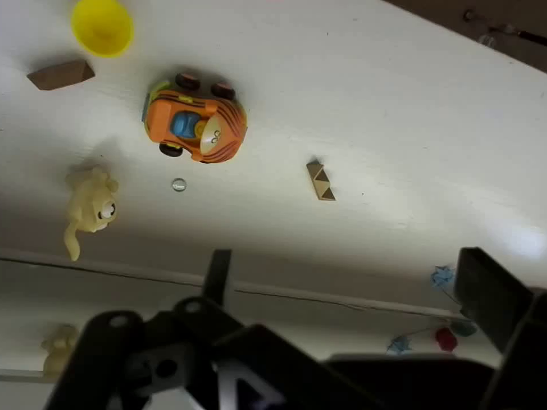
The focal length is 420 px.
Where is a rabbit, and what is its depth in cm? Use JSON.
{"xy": [93, 200], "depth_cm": 47.7}
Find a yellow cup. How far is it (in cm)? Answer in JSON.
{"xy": [102, 28], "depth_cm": 47.6}
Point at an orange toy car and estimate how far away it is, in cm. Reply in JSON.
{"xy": [195, 123], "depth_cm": 52.6}
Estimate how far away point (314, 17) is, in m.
0.540
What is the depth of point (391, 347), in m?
0.894
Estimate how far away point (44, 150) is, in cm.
51.7
